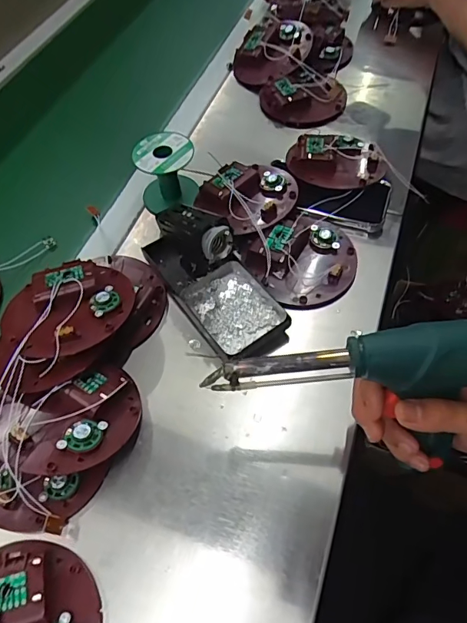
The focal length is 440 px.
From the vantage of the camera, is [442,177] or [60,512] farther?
[442,177]

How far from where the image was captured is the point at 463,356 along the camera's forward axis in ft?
0.88

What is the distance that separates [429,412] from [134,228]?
1.244 ft

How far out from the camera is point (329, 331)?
43.6cm

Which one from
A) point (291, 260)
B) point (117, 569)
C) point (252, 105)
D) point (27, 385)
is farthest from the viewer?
point (252, 105)

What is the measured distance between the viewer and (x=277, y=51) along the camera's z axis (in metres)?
0.64

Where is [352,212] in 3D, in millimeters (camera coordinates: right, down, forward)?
(135, -112, 500)

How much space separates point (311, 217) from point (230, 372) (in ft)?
0.93

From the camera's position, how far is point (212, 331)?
0.43 meters

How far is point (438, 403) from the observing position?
29.1 centimetres

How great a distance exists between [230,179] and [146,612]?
42.6cm

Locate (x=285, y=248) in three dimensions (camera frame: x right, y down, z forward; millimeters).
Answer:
(55, -67, 472)

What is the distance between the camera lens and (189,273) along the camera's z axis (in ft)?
1.55

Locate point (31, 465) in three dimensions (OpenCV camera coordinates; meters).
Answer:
(-0.156, 0.119, 0.341)

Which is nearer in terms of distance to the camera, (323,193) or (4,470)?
(4,470)

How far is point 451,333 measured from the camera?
0.28 meters

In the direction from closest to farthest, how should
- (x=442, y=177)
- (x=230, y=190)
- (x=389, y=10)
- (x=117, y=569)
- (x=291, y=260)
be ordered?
1. (x=117, y=569)
2. (x=291, y=260)
3. (x=230, y=190)
4. (x=389, y=10)
5. (x=442, y=177)

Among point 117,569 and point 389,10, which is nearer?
point 117,569

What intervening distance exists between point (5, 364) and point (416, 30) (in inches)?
32.22

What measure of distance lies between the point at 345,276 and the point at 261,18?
0.55 meters

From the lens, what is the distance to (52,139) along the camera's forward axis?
1305 millimetres

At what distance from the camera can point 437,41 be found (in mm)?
781

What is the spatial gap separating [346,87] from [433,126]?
0.756 ft
